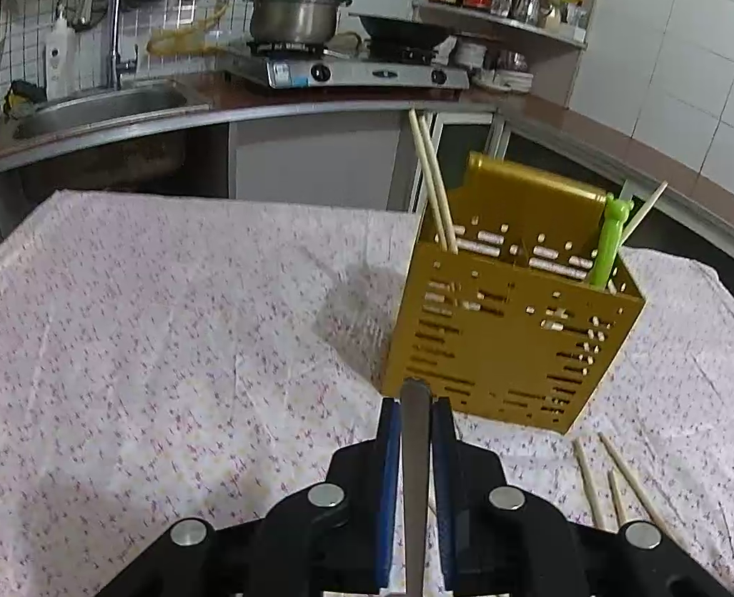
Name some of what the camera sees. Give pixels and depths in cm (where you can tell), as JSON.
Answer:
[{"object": "metal spoon", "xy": [414, 514]}, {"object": "green frog-topped utensil", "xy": [607, 242], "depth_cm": 28.4}]

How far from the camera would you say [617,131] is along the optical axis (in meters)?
1.502

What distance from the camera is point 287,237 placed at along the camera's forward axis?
1.550ft

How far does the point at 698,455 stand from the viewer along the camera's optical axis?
0.288m

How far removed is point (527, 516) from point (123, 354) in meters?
0.326

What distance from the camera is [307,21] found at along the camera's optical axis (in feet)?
3.292

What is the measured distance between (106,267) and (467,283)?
1.154 ft

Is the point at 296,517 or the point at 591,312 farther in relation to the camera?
the point at 591,312

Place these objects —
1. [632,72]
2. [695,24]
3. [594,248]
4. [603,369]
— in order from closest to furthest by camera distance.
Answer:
[603,369], [594,248], [695,24], [632,72]

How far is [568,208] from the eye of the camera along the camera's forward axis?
0.952ft

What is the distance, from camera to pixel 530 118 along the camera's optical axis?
1.281 metres

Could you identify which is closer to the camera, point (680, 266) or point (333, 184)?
point (680, 266)

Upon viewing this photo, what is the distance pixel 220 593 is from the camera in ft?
0.208

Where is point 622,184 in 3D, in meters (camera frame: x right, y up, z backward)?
(0.723, 0.332, -1.080)

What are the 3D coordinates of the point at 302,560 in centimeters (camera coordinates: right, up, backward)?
(-1.2, -4.3, -6.3)

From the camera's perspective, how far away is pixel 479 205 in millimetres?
304

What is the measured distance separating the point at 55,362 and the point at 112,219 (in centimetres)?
22.7

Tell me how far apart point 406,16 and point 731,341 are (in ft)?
5.688
